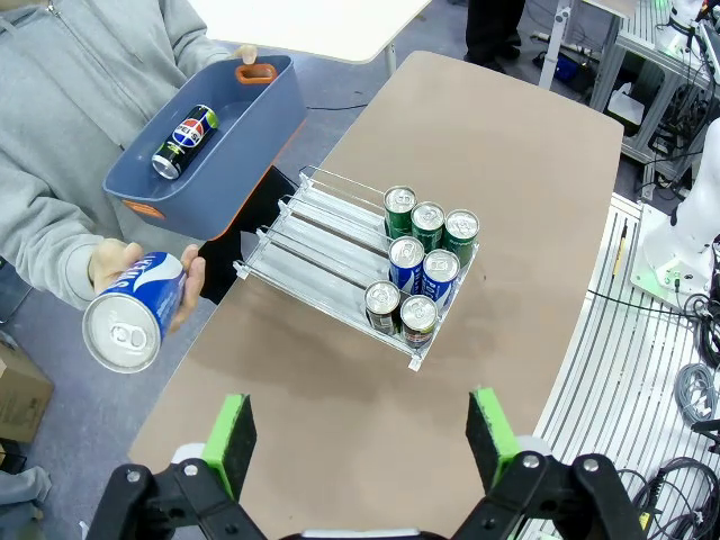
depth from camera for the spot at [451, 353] 25.6 inches.
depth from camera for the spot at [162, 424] 25.2 inches.
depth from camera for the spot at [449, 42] 93.0 inches.
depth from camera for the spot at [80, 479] 54.4 inches.
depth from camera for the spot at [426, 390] 24.8 inches.
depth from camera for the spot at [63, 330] 68.4 inches.
